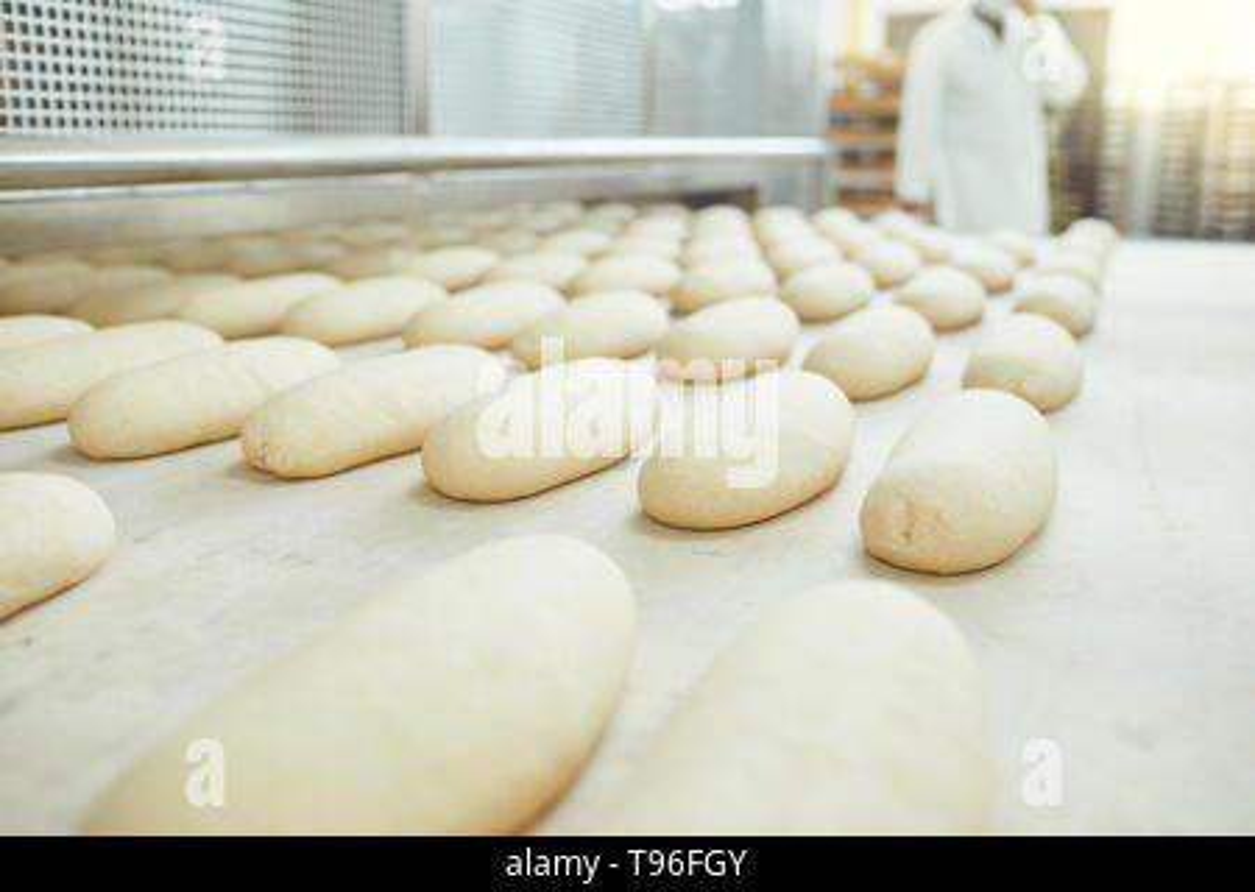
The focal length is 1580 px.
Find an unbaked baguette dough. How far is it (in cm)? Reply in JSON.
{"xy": [414, 709], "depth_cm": 51.4}
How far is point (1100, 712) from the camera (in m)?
0.548
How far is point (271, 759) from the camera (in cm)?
50.4
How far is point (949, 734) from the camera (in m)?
0.512
